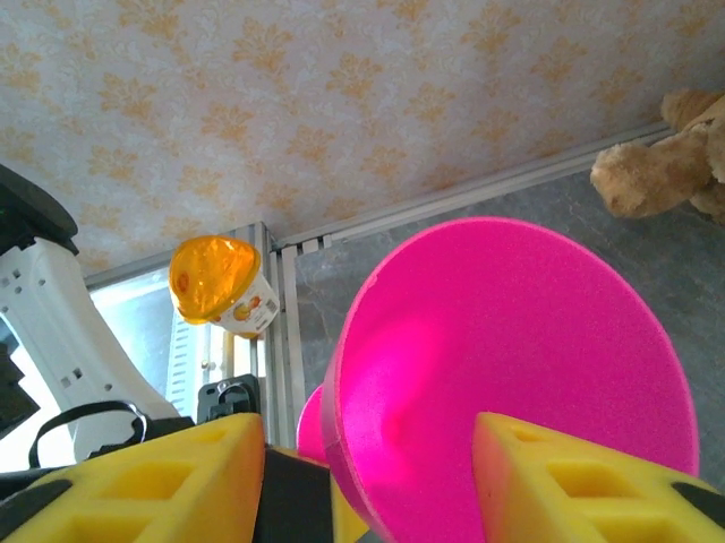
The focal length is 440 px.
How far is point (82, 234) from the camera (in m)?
0.57
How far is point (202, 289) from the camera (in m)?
0.43
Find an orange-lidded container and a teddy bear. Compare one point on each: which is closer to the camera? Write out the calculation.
Orange-lidded container: pixel (218, 285), depth ~ 43.3 cm
Teddy bear: pixel (640, 180), depth ~ 37.3 cm
Compare the depths: 37.3 < 43.3
Answer: teddy bear
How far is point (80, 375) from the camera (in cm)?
33.3
